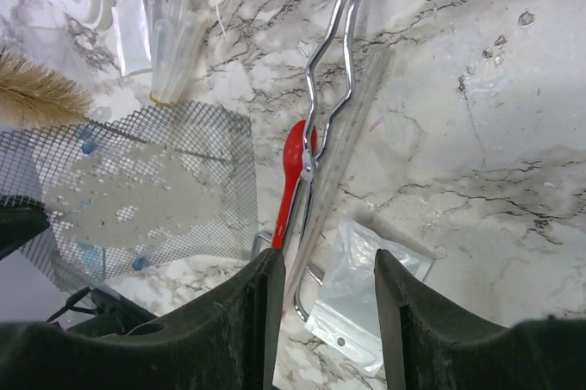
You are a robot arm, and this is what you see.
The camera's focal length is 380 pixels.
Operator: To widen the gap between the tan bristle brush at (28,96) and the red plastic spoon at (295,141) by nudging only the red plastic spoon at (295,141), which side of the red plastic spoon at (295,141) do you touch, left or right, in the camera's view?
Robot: left
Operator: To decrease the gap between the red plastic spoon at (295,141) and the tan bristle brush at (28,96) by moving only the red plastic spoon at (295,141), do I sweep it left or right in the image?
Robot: left
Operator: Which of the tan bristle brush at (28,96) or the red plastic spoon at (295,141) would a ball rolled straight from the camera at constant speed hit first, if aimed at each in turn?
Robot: the tan bristle brush
